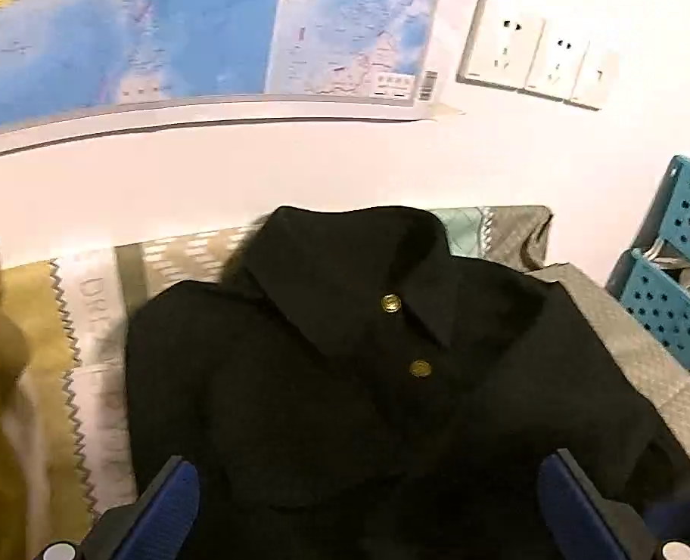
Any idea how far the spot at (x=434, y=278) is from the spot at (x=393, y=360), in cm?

9.1

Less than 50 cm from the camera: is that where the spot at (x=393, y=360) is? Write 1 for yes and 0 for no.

1

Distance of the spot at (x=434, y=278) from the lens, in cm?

38.6

